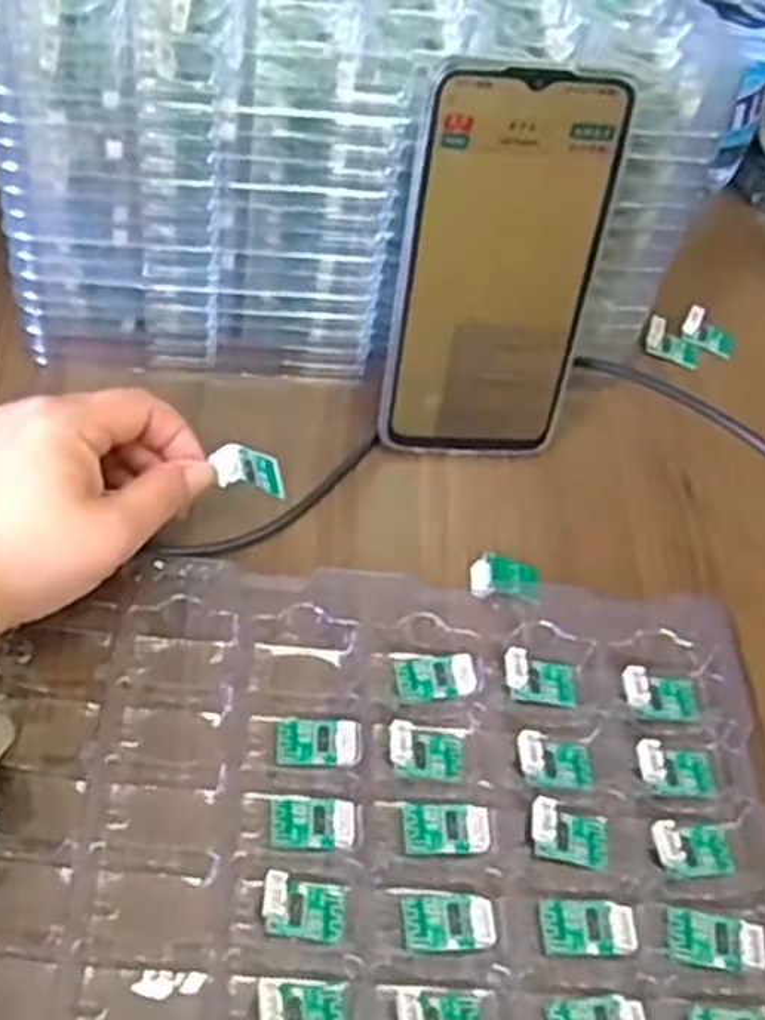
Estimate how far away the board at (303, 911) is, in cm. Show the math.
Edges: (261, 901), (344, 914)
Physical span across the line of sight ≈ 2.7 cm
Span in pixels = √((344 − 261)² + (914 − 901)²) = 84 px
Focal length ≈ 1060 px
Distance = focal length × physical span / span in pixels = 1060 × 2.7 / 84 = 34.1 cm
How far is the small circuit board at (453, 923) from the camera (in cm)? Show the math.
Edges: (401, 923), (495, 925)
Physical span across the line of sight ≈ 3.0 cm
Span in pixels = √((495 − 401)² + (925 − 923)²) = 94 px
Distance = focal length × physical span / span in pixels = 1060 × 3.0 / 94 = 33.8 cm
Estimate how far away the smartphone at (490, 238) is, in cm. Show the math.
Edges: (538, 68), (463, 453)
Physical span across the line of sight ≈ 15.5 cm
Span in pixels = √((538 − 463)² + (453 − 68)²) = 392 px
Distance = focal length × physical span / span in pixels = 1060 × 15.5 / 392 = 41.9 cm
